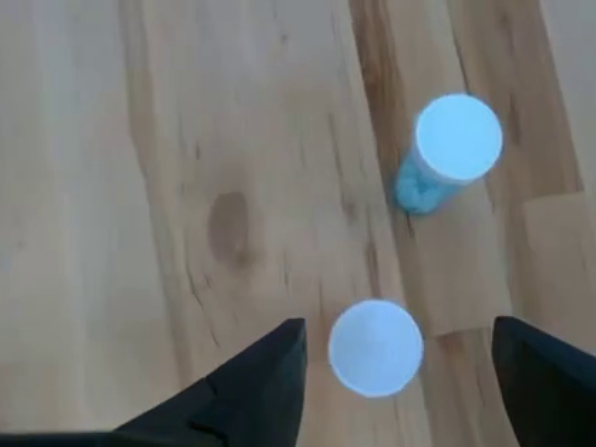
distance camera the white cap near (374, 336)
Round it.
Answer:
13 cm.
